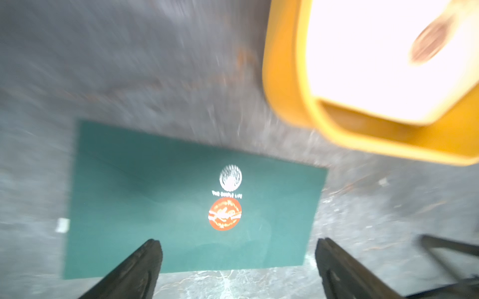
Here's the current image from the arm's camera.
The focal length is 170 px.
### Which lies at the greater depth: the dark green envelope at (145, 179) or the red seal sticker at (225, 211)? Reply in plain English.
It would be the red seal sticker.

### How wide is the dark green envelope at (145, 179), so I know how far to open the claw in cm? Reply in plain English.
11.0 centimetres, roughly.

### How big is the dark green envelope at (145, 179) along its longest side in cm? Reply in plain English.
Roughly 22.0 centimetres at its longest.

